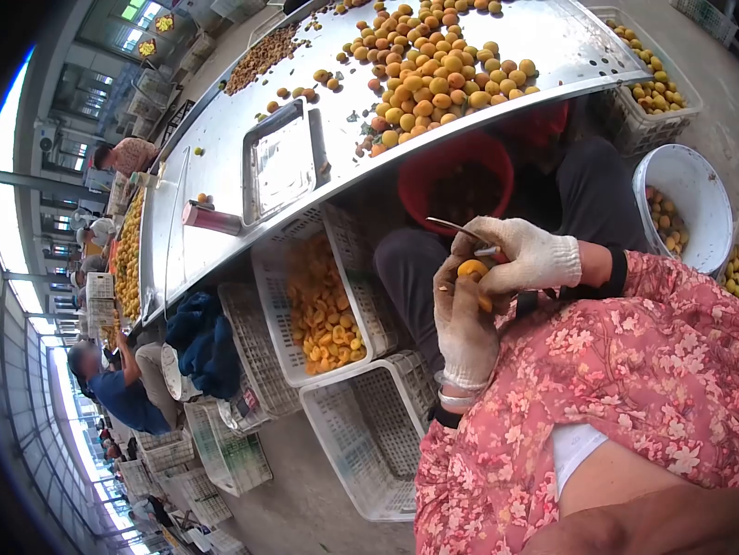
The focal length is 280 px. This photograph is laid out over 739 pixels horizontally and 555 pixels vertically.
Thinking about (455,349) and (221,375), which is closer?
(455,349)

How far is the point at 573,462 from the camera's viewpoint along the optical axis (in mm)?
136

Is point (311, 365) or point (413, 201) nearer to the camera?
point (413, 201)

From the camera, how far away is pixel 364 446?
0.87 metres

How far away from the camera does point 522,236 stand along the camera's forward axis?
0.25 metres

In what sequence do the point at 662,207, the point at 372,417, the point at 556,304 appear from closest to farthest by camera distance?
the point at 556,304, the point at 662,207, the point at 372,417

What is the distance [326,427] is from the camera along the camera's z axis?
2.650ft

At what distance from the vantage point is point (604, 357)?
0.18 metres

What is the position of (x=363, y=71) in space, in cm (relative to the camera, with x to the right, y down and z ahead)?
(-3.6, -56.9, 63.6)

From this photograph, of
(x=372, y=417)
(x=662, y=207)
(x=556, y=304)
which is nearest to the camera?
(x=556, y=304)

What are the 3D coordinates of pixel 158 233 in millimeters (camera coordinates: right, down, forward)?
(-1149, -227, 1199)

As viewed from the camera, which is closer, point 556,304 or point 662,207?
point 556,304

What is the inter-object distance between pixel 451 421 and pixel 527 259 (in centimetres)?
20.5

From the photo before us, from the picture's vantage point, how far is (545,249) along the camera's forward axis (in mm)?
237

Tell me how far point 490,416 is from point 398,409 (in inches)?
30.57

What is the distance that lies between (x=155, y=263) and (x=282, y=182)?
3.530ft

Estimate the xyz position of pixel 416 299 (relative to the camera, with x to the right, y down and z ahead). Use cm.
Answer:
(8.0, 3.7, 48.6)

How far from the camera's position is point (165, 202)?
118.6 cm

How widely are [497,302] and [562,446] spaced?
17.2cm

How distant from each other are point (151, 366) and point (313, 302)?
49.21 inches

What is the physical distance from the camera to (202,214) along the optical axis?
0.69 m

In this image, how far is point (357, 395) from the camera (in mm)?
1002

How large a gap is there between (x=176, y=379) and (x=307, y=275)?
3.369 feet
